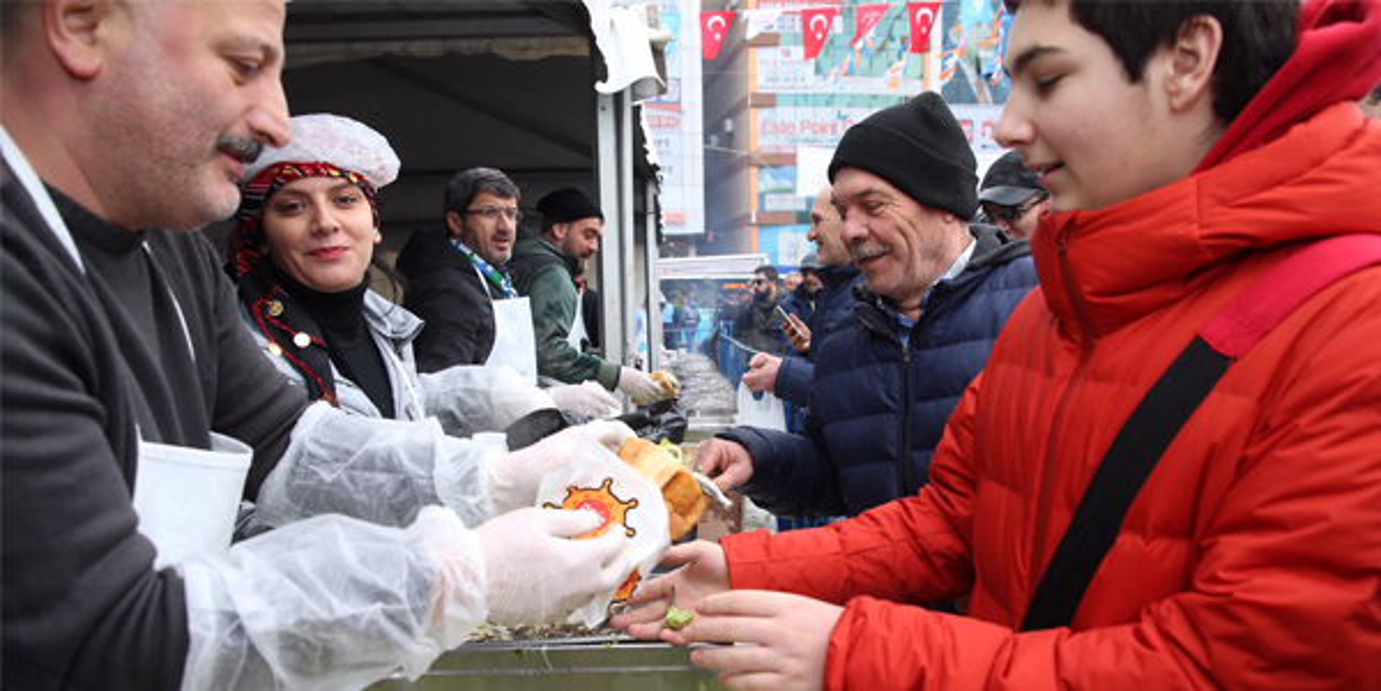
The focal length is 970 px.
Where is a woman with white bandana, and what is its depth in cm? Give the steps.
Pixel: (337, 295)
Opposite edges: (258, 162), (466, 434)
Span in the image = √((466 - 258)² + (434 - 162)²) = 342 px
True span ≈ 47.3 cm
Depth = focal length × true span / span in the image = 970 × 47.3 / 342 = 134.2 cm
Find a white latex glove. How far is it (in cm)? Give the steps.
Pixel: (546, 565)
Opposite edges: (486, 576), (622, 549)
Span in the image = √((622 - 486)² + (576 - 549)²) = 139 px
True span ≈ 11.6 cm
Depth = focal length × true span / span in the image = 970 × 11.6 / 139 = 80.9 cm
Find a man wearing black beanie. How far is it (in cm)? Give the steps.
Pixel: (891, 325)
Opposite edges: (818, 514), (960, 132)
Span in the image = √((960 - 818)² + (514 - 132)²) = 408 px
True span ≈ 56.0 cm
Depth = focal length × true span / span in the image = 970 × 56.0 / 408 = 133.1 cm
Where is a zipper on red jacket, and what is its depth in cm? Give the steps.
Pixel: (1059, 411)
Opposite edges: (1032, 590), (1069, 231)
Span in the image = √((1069 - 1032)² + (590 - 231)²) = 361 px
True span ≈ 28.9 cm
Depth = focal length × true span / span in the image = 970 × 28.9 / 361 = 77.7 cm
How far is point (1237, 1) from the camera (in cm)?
69.9
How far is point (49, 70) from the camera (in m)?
0.72
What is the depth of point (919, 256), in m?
1.34
